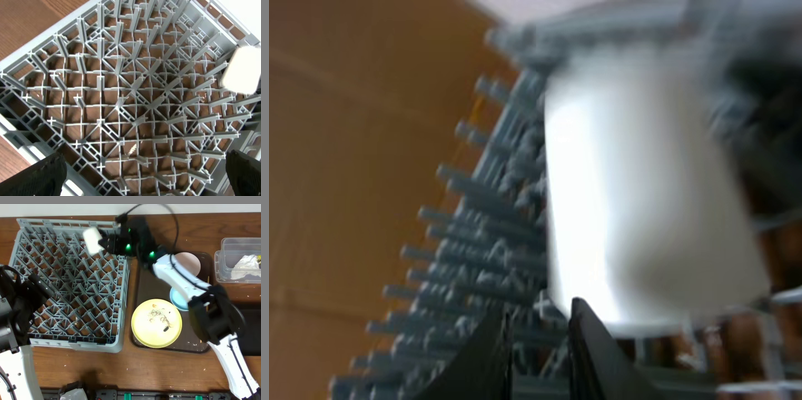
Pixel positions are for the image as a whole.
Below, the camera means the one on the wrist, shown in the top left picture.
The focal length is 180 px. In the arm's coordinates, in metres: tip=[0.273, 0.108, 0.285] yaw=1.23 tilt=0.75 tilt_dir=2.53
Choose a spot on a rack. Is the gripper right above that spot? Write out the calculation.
Rack: pixel (1, 103)
Where the gripper would land: (108, 148)
Gap right in the picture ≈ -0.207 m
Gap up in the picture ≈ 0.081 m
Picture right, in the arm's axes = (cos(yaw), sin(yaw)) = (cos(1.23), sin(1.23)) = (0.334, 0.942)
Picture up, in the arm's axes = (-sin(yaw), cos(yaw)) = (-0.942, 0.334)
Move = gap right × picture right + gap up × picture up = -0.207 × (0.334, 0.942) + 0.081 × (-0.942, 0.334) = (-0.145, -0.168) m
New position = tip + move = (0.273, 0.108) + (-0.145, -0.168) = (0.128, -0.060) m
Length of the move = √((-0.145)² + (-0.168)²) = 0.222 m
Lined up (within 0.02 m)? 0.222 ≥ 0.02, so no
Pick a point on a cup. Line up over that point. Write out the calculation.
Cup: pixel (244, 67)
Where the gripper would land: (108, 148)
Gap right in the picture ≈ 0.267 m
Gap up in the picture ≈ 0.167 m
Picture right, in the arm's axes = (cos(yaw), sin(yaw)) = (cos(1.23), sin(1.23)) = (0.334, 0.942)
Picture up, in the arm's axes = (-sin(yaw), cos(yaw)) = (-0.942, 0.334)
Move = gap right × picture right + gap up × picture up = 0.267 × (0.334, 0.942) + 0.167 × (-0.942, 0.334) = (-0.068, 0.307) m
New position = tip + move = (0.273, 0.108) + (-0.068, 0.307) = (0.205, 0.415) m
Length of the move = √((-0.068)² + 0.307²) = 0.314 m
Lined up to begin with (within 0.02 m)? 0.314 ≥ 0.02, so no
